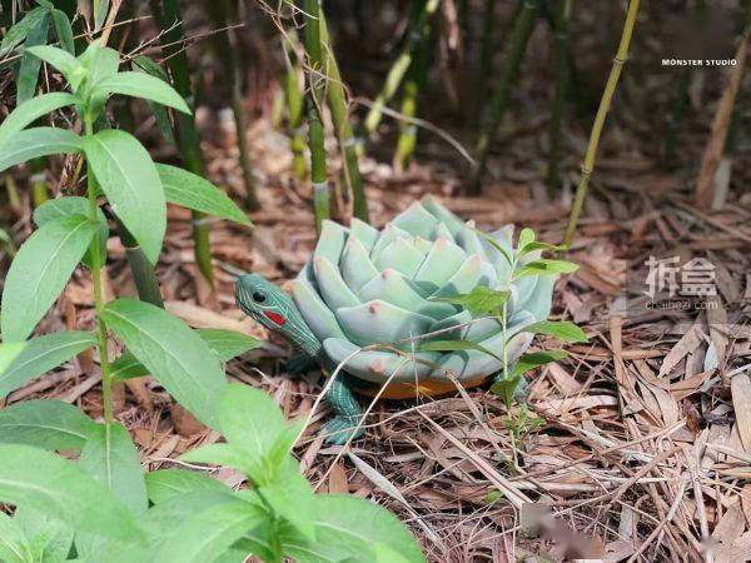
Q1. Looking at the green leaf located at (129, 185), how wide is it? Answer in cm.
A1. 2.8

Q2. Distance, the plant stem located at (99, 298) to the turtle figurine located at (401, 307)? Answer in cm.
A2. 21.8

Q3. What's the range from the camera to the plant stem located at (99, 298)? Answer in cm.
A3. 77.6

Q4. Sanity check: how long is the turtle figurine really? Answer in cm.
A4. 20.0

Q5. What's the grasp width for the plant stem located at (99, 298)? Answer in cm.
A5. 0.4

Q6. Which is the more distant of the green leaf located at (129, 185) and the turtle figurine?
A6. turtle figurine

